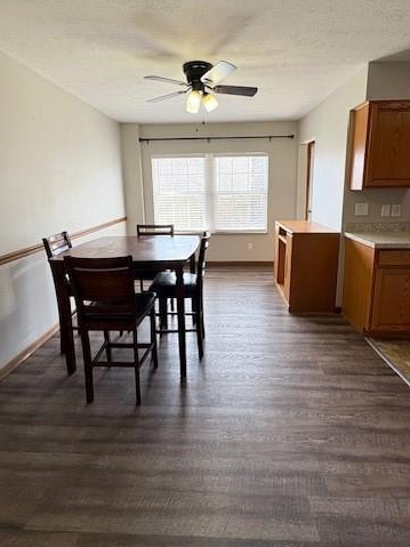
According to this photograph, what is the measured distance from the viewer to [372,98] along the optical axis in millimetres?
2584

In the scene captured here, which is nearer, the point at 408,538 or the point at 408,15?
the point at 408,538

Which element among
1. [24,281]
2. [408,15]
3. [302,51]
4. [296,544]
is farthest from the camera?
[24,281]

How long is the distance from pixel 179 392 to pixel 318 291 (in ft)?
6.48

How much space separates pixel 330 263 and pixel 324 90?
1953mm

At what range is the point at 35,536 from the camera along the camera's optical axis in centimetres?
141

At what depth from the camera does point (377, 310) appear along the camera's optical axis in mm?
2761

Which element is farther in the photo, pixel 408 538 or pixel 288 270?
pixel 288 270

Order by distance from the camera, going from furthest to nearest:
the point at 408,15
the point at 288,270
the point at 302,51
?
the point at 288,270 → the point at 302,51 → the point at 408,15

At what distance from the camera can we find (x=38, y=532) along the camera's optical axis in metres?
1.42

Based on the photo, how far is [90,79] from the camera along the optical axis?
281 centimetres

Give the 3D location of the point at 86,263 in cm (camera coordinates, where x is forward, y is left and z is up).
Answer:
(190, 73, 8)

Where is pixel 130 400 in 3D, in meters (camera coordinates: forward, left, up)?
(2.21, 0.50, -0.85)

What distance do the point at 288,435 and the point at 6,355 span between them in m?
2.14

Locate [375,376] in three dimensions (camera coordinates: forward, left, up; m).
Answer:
(2.37, -1.28, -0.75)

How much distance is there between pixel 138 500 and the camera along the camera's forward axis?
154cm

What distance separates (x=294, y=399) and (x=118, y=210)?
12.7 feet

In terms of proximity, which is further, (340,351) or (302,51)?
(340,351)

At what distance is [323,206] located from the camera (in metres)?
3.69

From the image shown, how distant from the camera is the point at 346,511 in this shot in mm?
1470

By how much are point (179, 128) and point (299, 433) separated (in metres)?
4.60

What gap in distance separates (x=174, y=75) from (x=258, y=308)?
265 cm

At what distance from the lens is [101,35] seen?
195cm
